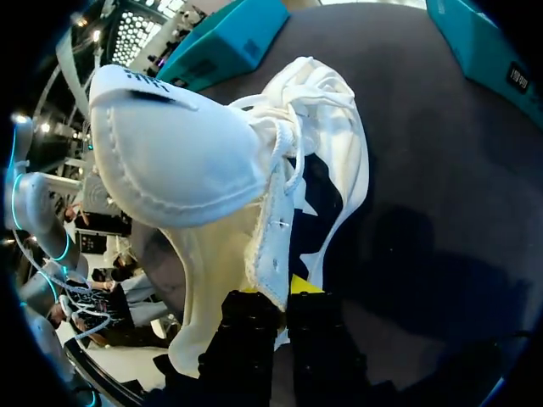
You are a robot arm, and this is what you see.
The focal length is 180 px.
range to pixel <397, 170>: 6.5in
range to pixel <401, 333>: 5.3in
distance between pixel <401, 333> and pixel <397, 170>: 7.5in
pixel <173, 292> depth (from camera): 14.0in
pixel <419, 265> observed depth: 5.6in
